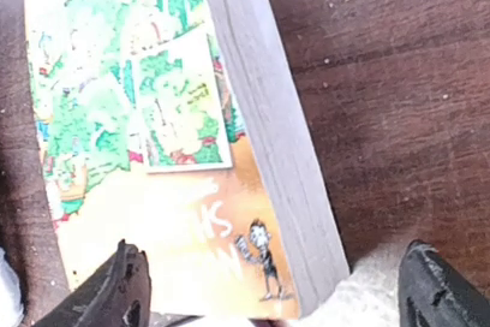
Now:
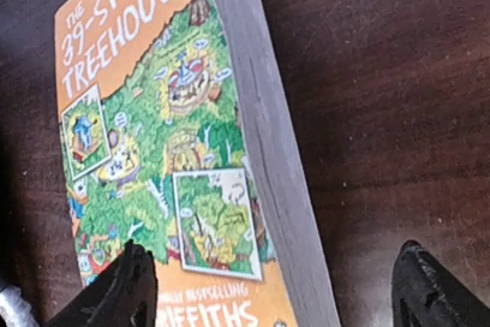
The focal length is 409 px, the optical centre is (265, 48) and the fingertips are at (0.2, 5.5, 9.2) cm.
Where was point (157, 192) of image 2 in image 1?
[117, 85]
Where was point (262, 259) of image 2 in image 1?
[230, 137]
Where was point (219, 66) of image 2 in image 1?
out of view
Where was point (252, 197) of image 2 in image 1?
[215, 57]
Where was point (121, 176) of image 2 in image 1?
[83, 78]
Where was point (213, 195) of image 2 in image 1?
[174, 71]
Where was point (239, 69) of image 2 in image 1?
out of view
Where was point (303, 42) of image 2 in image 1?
out of view
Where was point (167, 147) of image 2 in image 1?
[126, 29]
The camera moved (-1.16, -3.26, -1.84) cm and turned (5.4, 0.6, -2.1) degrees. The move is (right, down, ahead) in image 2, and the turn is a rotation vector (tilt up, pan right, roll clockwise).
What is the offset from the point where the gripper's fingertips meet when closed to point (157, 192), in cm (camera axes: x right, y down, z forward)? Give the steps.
Same point in image 1: (117, 85)
Lens distortion: too large to triangulate
Estimated depth ≈ 15.0 cm
Right of the camera ≈ -4.2 cm
Down from the camera ≈ 5.7 cm
Offset = (right, down, depth) − fingertips = (-4.2, 5.7, 15.0) − (0.2, 5.5, 9.2) = (-4.4, 0.2, 5.8) cm
Between the fingers? no
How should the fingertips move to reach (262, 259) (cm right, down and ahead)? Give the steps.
Same point in image 1: (230, 137)
Lens distortion: too large to triangulate
Estimated depth ≈ 11.9 cm
Right of the camera ≈ -0.1 cm
Down from the camera ≈ 6.8 cm
Offset = (right, down, depth) − fingertips = (-0.1, 6.8, 11.9) − (0.2, 5.5, 9.2) = (-0.3, 1.3, 2.7) cm
Between the fingers? no
